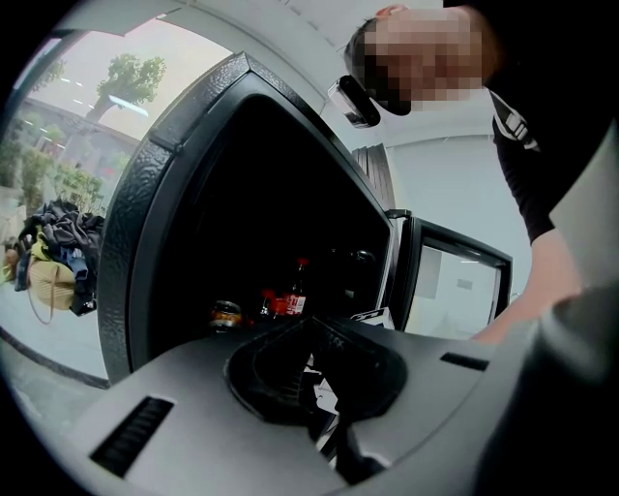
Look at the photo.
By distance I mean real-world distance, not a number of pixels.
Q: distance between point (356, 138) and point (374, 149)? 0.481 metres
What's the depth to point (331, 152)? 0.134 metres
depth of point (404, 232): 0.255 metres
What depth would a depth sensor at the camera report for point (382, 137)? 1.565 metres
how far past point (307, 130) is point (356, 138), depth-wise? 1.040 metres
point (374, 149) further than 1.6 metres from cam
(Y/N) N
